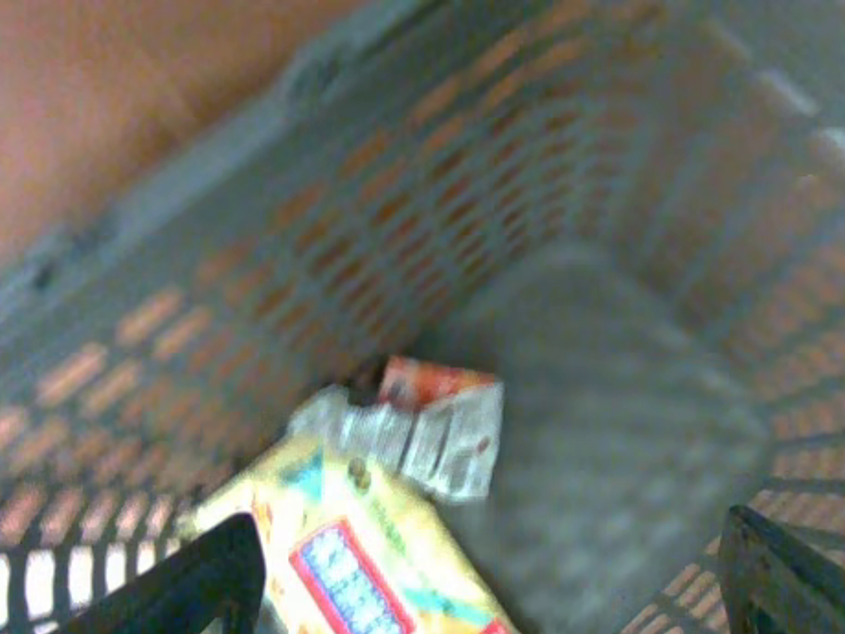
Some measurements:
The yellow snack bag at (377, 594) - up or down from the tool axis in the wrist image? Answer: Down
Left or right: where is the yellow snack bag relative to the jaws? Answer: Left
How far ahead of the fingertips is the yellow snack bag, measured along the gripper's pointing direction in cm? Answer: Around 18.0 centimetres
